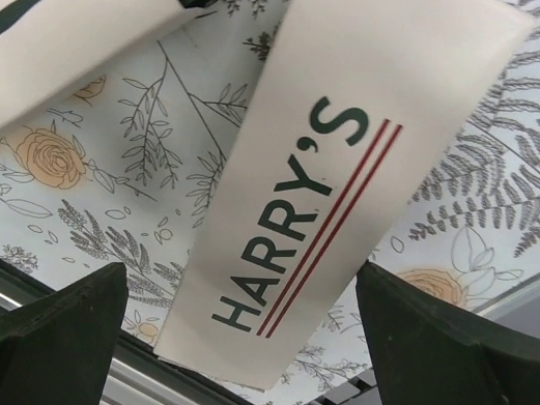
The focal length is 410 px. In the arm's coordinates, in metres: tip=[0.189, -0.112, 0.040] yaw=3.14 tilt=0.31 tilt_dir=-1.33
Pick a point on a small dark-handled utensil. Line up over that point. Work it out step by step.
Small dark-handled utensil: pixel (10, 12)
Where the gripper would land: (241, 271)
Error right in the picture ≈ -0.045 m
Error up in the picture ≈ 0.087 m
Picture right, in the arm's axes = (cos(yaw), sin(yaw)) = (cos(3.14), sin(3.14)) = (-1.000, 0.002)
Picture up, in the arm's axes = (-sin(yaw), cos(yaw)) = (-0.002, -1.000)
Move = error right × picture right + error up × picture up = -0.045 × (-1.000, 0.002) + 0.087 × (-0.002, -1.000) = (0.045, -0.087) m
Target = tip + move = (0.189, -0.112) + (0.045, -0.087) = (0.234, -0.199) m
Length of the move = √(0.045² + (-0.087)²) = 0.098 m
Already lined up (within 0.02 m)? 0.098 ≥ 0.02, so no
